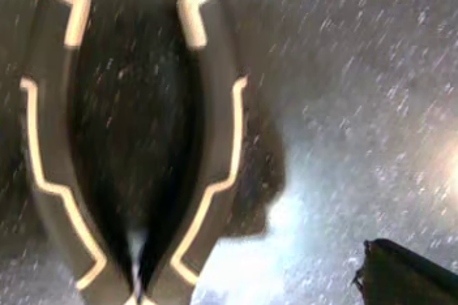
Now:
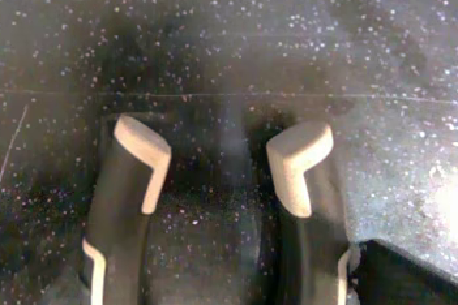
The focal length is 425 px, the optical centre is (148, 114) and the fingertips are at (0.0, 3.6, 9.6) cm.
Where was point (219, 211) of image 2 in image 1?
[142, 65]
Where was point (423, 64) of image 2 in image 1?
out of view
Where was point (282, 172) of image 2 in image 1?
[183, 10]
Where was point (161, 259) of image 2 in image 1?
[93, 108]
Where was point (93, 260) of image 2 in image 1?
[27, 89]
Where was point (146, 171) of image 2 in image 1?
[67, 7]
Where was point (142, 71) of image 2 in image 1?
out of view
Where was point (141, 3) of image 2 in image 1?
out of view
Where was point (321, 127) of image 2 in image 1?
out of view
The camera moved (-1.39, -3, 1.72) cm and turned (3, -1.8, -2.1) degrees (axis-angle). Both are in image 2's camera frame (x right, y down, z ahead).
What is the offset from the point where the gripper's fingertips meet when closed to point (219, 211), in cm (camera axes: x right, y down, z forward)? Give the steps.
In image 1: (142, 65)
Lens distortion: small
With the camera's turn undone = (142, 65) rotated by (-3, 1.8, 2.1) degrees = (157, 87)
Disparity in y = 87 − 211 = -124 px
Pixels from centre = 87 − 114 = -27 px
Depth = (focal length × move down − pixels from centre × move ahead) / disparity = (425 × (-3) − (-27) × 1.72) / (-124) = (-1275 − (-46.44)) / (-124) = -1228.56 / (-124) = 9.9 cm
Right of the camera = (x − centre x) × depth / focal length = (219 − 148) × 9.9 / 425 = 1.7 cm
Down from the camera = (y − centre y) × depth / focal length = (211 − 114) × 9.9 / 425 = 2.3 cm
Offset = (right, down, depth) − fingertips = (1.7, 2.3, 9.9) − (0.0, 3.6, 9.6) = (1.7, -1.3, 0.3) cm
Would closing now pinch that exact spot? maybe
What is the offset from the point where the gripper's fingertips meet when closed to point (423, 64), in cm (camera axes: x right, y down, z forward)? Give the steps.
In image 1: out of view, so can't triangulate
Depth ≈ 9.5 cm
Right of the camera = (x − centre x) × depth / focal length = (423 − 148) × 9.5 / 425 = 6.1 cm
Down from the camera = (y − centre y) × depth / focal length = (64 − 114) × 9.5 / 425 = -1.1 cm
Offset = (right, down, depth) − fingertips = (6.1, -1.1, 9.5) − (0.0, 3.6, 9.6) = (6.1, -4.7, -0.1) cm
Would closing now pinch that exact spot? no
